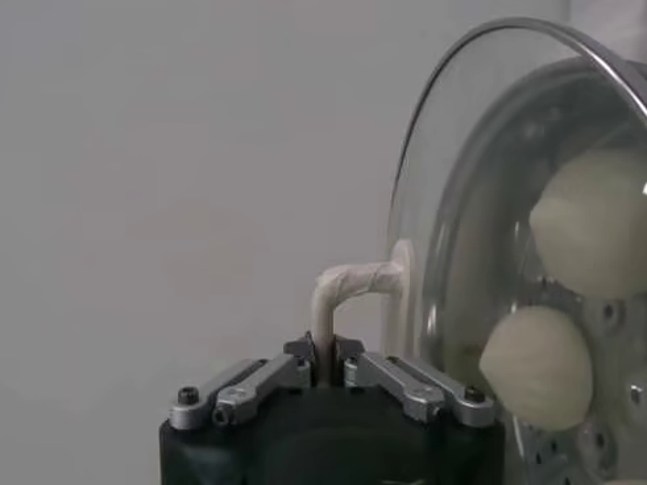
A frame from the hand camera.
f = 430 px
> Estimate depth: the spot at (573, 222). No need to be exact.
~213 millimetres
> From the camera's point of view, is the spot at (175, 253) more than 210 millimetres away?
yes
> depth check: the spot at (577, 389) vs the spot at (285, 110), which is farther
the spot at (285, 110)
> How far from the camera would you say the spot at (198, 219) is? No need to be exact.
~468 millimetres
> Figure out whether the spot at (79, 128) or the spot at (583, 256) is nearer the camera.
the spot at (583, 256)
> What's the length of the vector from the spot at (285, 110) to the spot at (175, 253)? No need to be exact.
~199 millimetres
